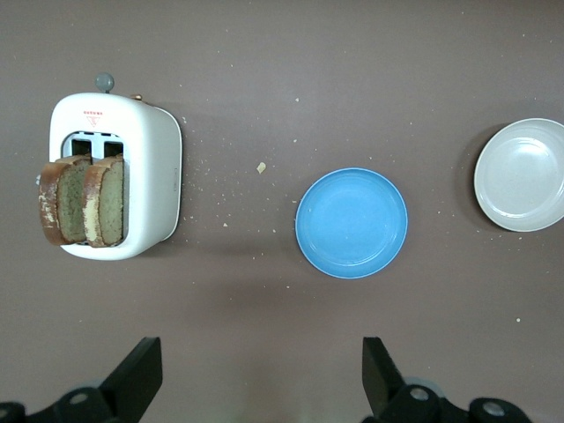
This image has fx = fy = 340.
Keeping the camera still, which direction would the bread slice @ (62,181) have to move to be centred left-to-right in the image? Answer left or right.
Right.
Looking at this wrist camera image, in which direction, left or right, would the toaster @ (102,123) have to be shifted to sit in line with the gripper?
Right.
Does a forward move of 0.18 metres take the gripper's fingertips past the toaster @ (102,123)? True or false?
False.
